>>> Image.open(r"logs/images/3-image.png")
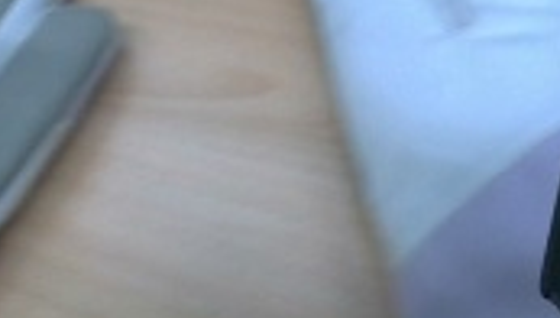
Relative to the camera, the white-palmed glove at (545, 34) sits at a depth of one hundred sixty-nine millimetres.
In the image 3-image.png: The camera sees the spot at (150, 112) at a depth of two hundred thirteen millimetres.
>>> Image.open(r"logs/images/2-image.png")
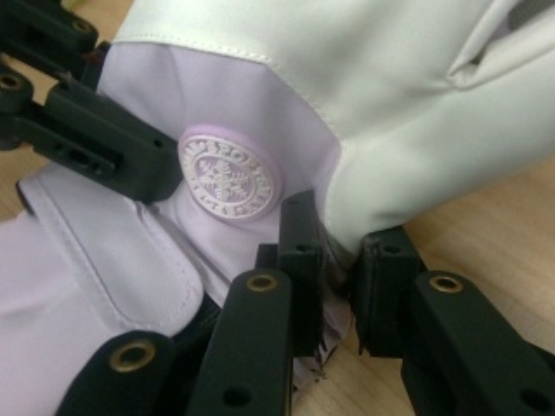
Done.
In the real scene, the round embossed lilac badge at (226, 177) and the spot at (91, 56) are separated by seventy-three millimetres, point to point.
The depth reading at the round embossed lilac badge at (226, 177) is ninety-six millimetres.
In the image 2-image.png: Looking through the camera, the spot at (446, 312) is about sixty-two millimetres away.
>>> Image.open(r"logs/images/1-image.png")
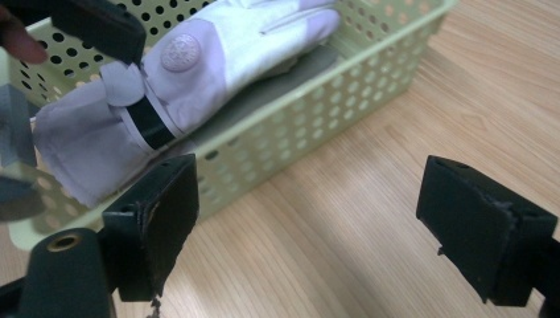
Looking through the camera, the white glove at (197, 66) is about two hundred three millimetres away.
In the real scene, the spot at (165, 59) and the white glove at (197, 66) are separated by twenty-five millimetres, point to point.
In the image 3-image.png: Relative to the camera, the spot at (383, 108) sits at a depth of one hundred seventy-five millimetres.
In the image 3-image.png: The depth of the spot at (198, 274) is one hundred eighty-six millimetres.
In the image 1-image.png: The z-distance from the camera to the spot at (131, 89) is one hundred ninety-eight millimetres.
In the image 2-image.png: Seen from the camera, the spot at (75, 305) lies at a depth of one hundred twelve millimetres.
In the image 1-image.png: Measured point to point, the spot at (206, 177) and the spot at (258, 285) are seventy-nine millimetres apart.
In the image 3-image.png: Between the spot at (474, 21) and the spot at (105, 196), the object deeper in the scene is the spot at (105, 196).
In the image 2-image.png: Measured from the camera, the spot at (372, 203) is eighty-seven millimetres away.
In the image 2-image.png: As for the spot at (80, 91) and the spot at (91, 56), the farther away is the spot at (91, 56).
